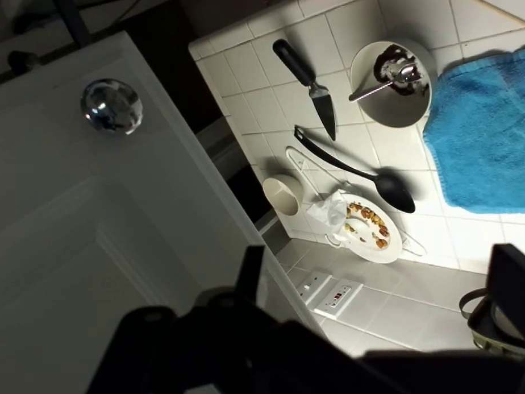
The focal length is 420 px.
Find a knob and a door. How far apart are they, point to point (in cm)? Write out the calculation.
Knob: pixel (112, 106), depth ≈ 23.2 cm
Door: pixel (59, 239), depth ≈ 22.1 cm
Offset across the image ≈ 7.6 cm
Depth offset = 23.2 - 22.1 = 1.1 cm
Total distance = √(offset across the image² + depth offset²) = √(7.6² + 1.1²) = 7.7 cm
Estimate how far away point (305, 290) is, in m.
1.108
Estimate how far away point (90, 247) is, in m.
0.231
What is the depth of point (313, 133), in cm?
95.3
